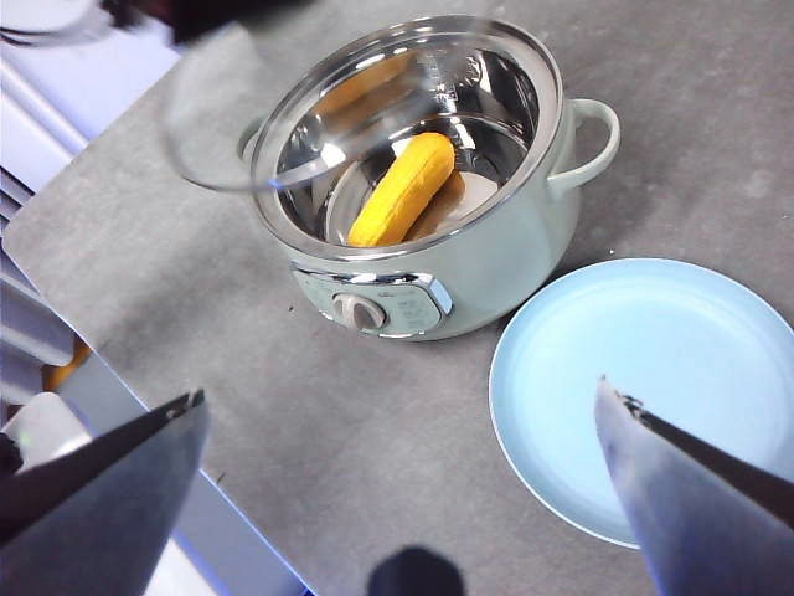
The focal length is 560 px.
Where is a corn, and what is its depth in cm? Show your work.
Location: (419, 170)
Edge pixels: (382, 180), (422, 209)
Size in the image = sqrt((422 - 382)**2 + (209 - 180)**2) = 49 px
Physical size ~ 4.0 cm
Distance from the camera = focal length * physical size / size in the image = 560 * 4.0 / 49 = 45.7 cm
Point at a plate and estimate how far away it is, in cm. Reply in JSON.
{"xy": [679, 335], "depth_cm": 39.6}
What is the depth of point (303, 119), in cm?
46.1
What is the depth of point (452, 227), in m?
0.346
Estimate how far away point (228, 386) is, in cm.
50.3
